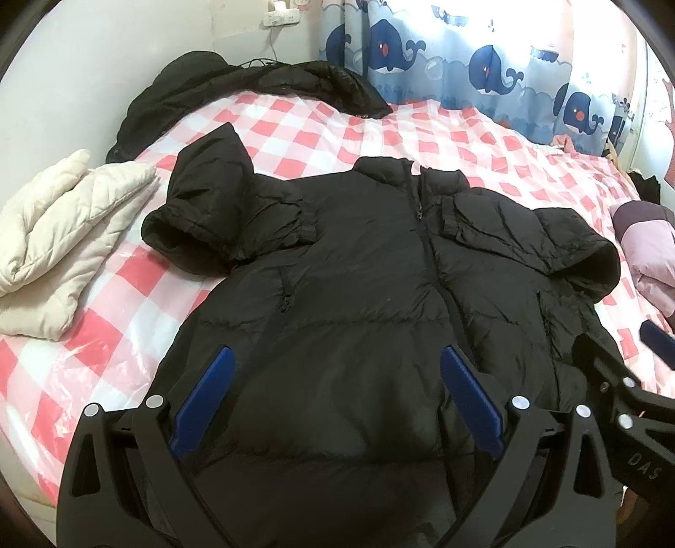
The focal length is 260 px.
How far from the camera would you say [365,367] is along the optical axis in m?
0.177

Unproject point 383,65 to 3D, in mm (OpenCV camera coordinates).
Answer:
(183, -807, 748)

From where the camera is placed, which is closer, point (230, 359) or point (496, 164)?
point (230, 359)

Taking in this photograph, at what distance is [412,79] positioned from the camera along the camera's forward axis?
774 millimetres

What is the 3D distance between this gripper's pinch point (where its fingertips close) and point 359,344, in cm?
7.0

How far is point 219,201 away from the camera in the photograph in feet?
0.861

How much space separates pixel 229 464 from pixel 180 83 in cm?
80.8

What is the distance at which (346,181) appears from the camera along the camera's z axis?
0.462 m

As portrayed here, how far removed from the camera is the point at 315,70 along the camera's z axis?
0.672 m

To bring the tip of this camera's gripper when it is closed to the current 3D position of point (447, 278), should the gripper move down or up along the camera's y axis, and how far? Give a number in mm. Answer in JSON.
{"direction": "up", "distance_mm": 32}

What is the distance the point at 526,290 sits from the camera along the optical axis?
0.261 meters

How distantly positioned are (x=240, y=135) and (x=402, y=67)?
0.725 m

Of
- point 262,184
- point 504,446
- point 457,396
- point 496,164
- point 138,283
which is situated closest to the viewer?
point 504,446

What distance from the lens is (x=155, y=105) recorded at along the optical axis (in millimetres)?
425

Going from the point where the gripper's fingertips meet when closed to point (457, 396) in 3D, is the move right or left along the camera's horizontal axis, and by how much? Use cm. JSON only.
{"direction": "right", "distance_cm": 4.9}

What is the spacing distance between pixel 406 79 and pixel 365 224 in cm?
83.9

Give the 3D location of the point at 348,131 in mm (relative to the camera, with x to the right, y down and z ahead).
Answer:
(37, -408, 660)

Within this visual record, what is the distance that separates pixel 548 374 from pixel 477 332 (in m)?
0.122

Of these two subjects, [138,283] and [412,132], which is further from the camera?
[412,132]

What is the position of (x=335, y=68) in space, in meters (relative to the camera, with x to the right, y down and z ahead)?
(0.000, -0.702, 0.681)

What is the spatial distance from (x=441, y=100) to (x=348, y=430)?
1.119m

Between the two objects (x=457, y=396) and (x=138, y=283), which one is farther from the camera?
(x=138, y=283)

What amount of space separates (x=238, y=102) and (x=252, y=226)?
0.511 metres

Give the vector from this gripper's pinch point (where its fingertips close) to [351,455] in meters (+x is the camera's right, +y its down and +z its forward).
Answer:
(0.010, 0.079, 0.007)

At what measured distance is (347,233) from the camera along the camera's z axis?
0.360 m

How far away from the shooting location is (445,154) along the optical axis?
1.974ft

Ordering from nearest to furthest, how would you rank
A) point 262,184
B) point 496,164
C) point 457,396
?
1. point 457,396
2. point 262,184
3. point 496,164
